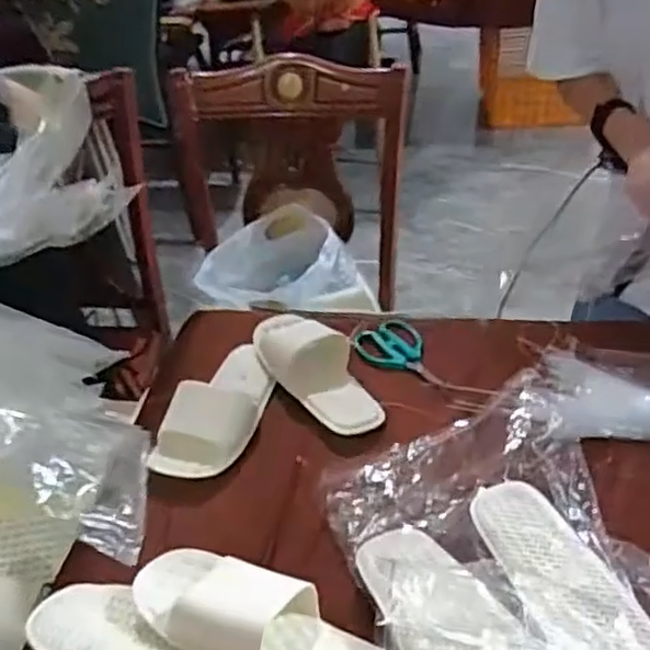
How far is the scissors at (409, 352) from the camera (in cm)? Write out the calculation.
Edge pixels: (351, 342), (493, 390)
True span across the line of sight ~ 19.2 cm
Span in the image = sqrt((493 - 351)**2 + (390 - 342)**2) = 150 px
Focal length ~ 740 px
Depth = focal length * true span / span in the image = 740 * 19.2 / 150 = 94.7 cm
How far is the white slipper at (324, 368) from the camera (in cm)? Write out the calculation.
Edge pixels: (267, 318), (380, 426)
True span across the line of sight ~ 19.8 cm
Span in the image = sqrt((380 - 267)**2 + (426 - 318)**2) = 156 px
Depth = focal length * true span / span in the image = 740 * 19.8 / 156 = 93.9 cm
